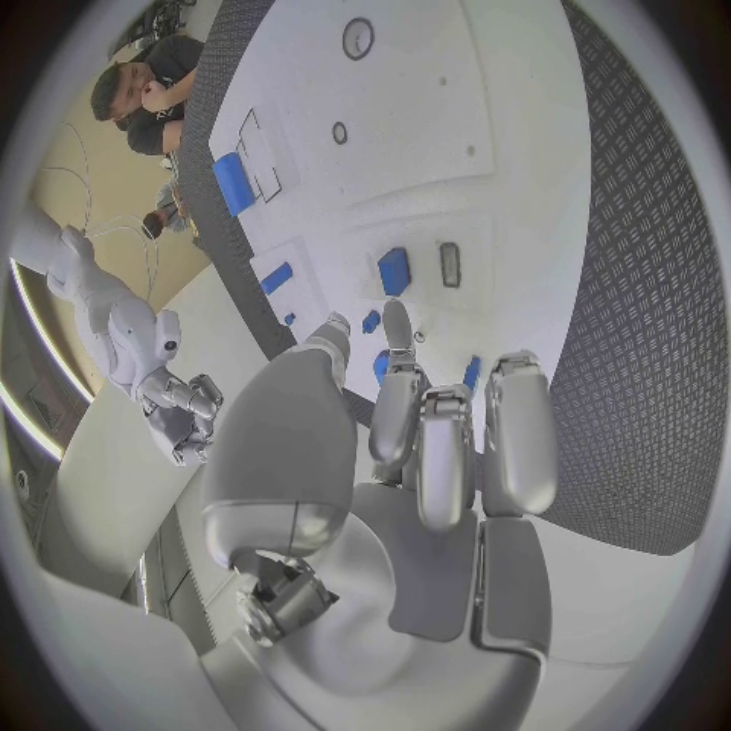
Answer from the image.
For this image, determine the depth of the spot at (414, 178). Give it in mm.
Estimated at 95 mm.
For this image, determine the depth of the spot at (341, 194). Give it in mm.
Estimated at 129 mm.
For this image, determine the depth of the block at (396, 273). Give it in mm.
Estimated at 127 mm.
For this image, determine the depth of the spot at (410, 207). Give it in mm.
Estimated at 111 mm.
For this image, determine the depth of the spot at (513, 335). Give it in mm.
Estimated at 118 mm.
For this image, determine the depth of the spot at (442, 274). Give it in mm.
Estimated at 122 mm.
